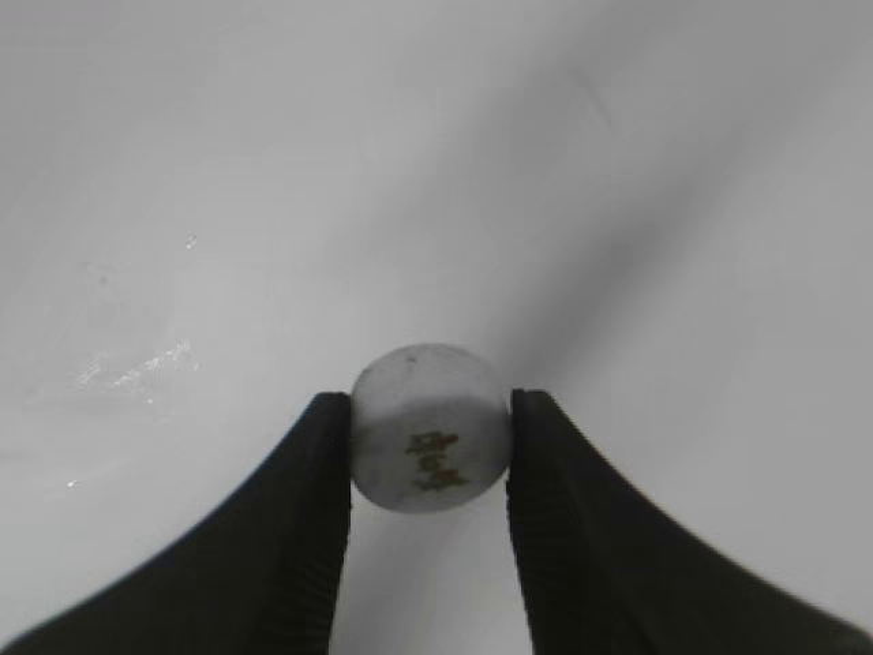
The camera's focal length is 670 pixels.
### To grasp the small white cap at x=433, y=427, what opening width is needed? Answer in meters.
~0.025 m

